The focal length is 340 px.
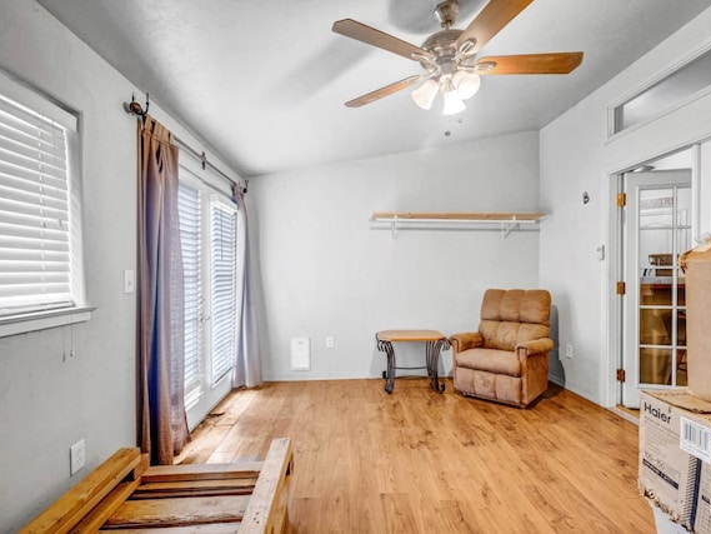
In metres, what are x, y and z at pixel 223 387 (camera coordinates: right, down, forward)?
(-1.31, 1.19, 3.35)

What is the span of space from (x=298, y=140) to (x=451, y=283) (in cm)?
234

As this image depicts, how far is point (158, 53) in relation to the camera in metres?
1.71

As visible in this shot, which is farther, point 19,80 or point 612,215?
point 612,215

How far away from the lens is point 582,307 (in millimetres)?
3284

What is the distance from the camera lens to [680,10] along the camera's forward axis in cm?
204

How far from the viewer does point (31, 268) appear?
1320 mm

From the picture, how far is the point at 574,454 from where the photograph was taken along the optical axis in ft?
7.41

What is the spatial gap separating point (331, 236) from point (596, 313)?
2.77 m

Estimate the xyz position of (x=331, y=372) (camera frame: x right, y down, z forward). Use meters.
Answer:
(-0.27, 1.23, 3.92)

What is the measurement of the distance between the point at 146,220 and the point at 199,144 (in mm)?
1117

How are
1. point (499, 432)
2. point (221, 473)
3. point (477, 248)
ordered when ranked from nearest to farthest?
point (221, 473), point (499, 432), point (477, 248)

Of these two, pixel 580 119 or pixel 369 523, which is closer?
pixel 369 523

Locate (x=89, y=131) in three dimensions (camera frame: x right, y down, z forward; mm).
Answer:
(-1239, -628, 1577)

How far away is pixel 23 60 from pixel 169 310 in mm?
1286

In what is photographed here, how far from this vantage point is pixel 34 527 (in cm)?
110

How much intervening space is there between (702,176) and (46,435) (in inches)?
152

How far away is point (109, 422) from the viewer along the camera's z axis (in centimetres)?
167

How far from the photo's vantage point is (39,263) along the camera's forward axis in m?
1.35

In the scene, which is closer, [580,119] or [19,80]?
[19,80]

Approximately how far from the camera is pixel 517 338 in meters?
3.41

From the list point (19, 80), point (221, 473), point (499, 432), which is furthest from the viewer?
point (499, 432)

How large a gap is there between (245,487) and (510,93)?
3379 millimetres
